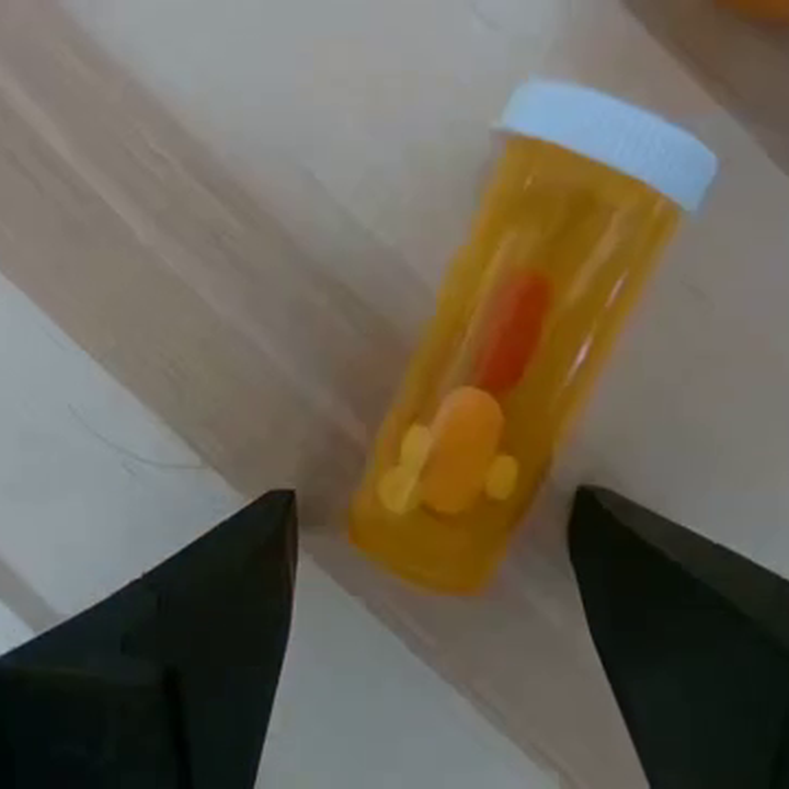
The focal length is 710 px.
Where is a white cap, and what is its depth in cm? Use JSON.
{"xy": [564, 112], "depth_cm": 8.4}
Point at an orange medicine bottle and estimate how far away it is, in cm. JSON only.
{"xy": [601, 176], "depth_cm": 8.4}
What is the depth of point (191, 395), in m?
0.108
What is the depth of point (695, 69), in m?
0.093
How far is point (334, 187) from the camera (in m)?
0.100
